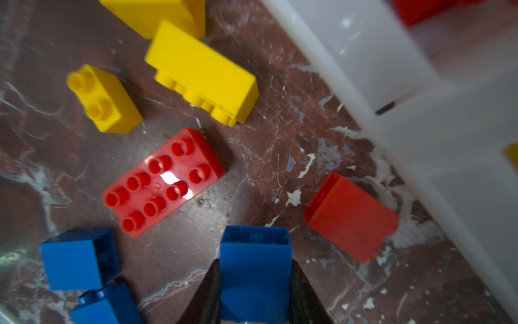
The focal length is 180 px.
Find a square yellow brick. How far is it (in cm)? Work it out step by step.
Pixel: (110, 108)
Endpoints: (85, 111), (123, 87)
Size in pixels = √((123 - 85)² + (111 - 87)²) = 45 px
Real size ≈ 2.6 cm
Distance = focal length · real size / size in pixels = 180 · 2.6 / 45 = 10.4 cm
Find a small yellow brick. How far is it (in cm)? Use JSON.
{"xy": [143, 14], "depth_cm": 9.0}
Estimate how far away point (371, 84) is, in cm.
7.1
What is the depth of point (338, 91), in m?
0.080
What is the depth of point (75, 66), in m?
0.120
